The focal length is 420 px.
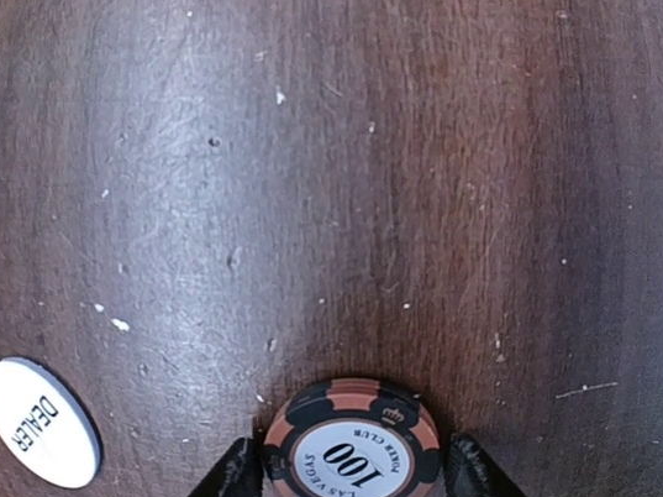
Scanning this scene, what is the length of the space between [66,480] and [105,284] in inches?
3.02

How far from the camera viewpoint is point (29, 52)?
0.08 m

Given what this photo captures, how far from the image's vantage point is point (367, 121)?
0.08 meters

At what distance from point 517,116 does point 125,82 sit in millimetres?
86

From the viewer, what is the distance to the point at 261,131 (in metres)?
0.08

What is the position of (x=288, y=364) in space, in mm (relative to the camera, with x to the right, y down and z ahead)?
(-10, 26, 91)

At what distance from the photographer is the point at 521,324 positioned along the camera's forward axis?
0.281 feet

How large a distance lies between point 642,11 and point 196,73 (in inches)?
4.09

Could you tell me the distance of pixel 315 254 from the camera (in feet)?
0.28

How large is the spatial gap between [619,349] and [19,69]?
17.0 centimetres

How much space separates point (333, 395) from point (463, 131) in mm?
59

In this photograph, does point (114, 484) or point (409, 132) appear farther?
point (114, 484)

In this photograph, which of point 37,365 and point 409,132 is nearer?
point 409,132

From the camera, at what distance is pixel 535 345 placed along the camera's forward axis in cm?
8.6

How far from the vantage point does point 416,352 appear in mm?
89

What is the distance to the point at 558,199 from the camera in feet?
0.26

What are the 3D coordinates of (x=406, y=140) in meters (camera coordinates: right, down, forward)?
(0.015, -0.021, 0.080)

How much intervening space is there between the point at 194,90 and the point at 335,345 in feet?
0.20

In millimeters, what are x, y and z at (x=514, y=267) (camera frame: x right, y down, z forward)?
(39, 4, 83)

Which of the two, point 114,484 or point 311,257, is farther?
point 114,484

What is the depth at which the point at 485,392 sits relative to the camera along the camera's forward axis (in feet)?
0.29
